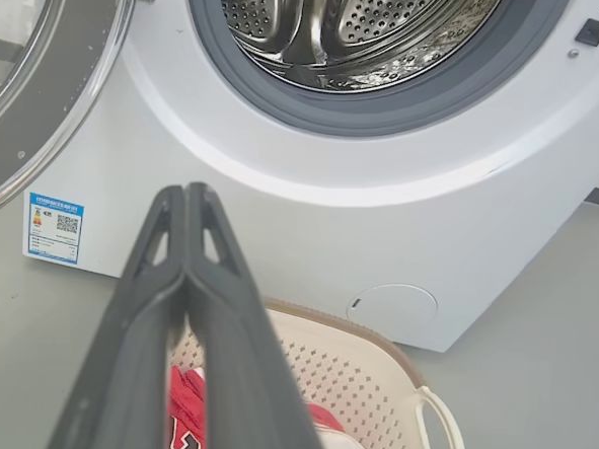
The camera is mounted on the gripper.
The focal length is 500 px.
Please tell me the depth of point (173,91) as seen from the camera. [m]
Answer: 0.501 metres
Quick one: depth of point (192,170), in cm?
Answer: 54.3 centimetres
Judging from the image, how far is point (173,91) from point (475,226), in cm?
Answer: 37.4 centimetres
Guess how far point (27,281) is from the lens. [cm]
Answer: 63.9 centimetres
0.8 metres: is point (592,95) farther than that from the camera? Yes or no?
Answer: no
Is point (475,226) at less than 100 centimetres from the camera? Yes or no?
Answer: yes
